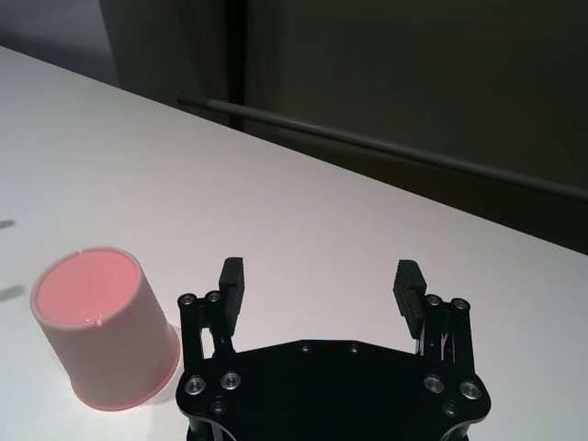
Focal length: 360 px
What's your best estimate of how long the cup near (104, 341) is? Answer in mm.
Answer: 100 millimeters or so.
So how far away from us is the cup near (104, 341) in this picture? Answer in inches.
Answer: 6.9 inches from the camera.
